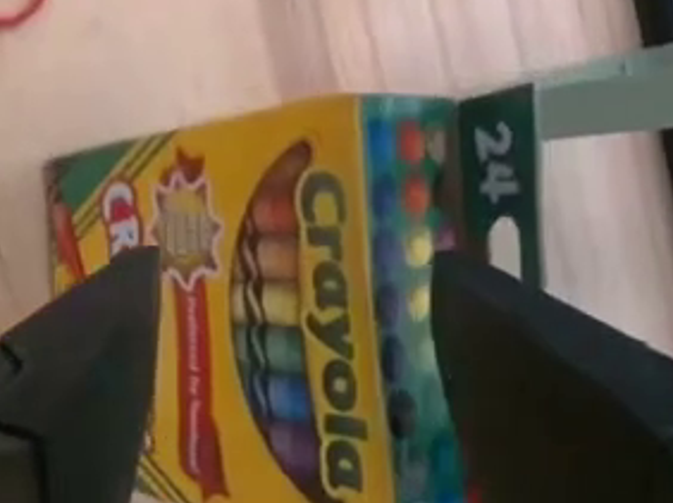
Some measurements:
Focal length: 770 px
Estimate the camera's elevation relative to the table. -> 0.171 metres
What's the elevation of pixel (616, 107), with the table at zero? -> 0.081 metres
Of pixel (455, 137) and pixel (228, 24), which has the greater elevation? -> Pixel (455, 137)
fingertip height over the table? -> 0.092 metres
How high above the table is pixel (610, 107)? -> 0.079 metres
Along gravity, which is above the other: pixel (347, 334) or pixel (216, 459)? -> Pixel (347, 334)
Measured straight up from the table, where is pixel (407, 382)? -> 0.098 metres
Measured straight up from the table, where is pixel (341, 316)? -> 0.091 metres
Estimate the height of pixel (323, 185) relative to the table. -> 0.090 metres
